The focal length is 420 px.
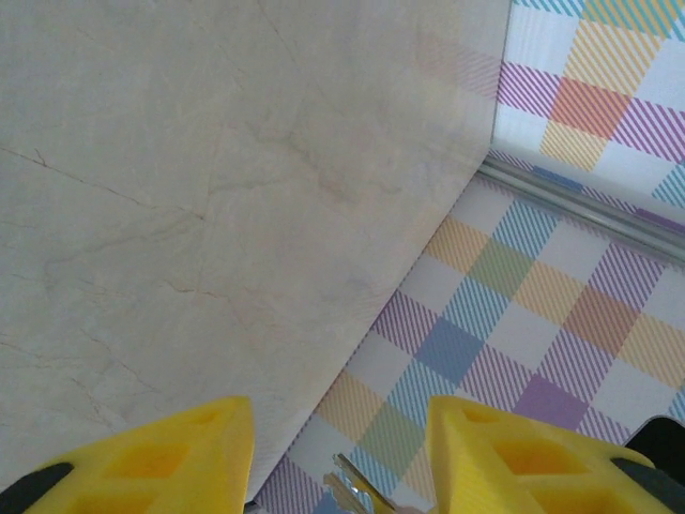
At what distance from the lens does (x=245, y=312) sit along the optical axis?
352mm

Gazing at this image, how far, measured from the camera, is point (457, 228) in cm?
80.0

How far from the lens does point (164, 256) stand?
24.7 cm

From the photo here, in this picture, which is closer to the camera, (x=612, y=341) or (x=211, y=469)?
(x=211, y=469)

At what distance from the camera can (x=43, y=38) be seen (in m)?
0.148

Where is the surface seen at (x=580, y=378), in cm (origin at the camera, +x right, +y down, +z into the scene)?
(38.9, 19.1, 66.4)

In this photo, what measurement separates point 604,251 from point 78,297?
2.578 ft

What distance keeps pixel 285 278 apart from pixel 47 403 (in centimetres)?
19.8

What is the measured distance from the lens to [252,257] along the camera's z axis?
32.2 cm

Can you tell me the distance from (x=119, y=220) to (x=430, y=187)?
0.457 metres

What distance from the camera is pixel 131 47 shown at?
17.4 cm

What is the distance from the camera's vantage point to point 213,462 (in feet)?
0.220

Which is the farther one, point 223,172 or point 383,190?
point 383,190

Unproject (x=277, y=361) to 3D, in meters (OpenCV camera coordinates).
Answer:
(-0.064, 0.112, 0.457)

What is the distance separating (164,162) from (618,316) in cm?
73.6

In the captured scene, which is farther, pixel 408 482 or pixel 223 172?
pixel 408 482

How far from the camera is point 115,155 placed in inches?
7.55

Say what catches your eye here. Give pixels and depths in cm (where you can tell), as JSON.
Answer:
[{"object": "key blades", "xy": [359, 490]}, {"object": "metal frame rail", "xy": [578, 198], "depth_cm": 72.9}]
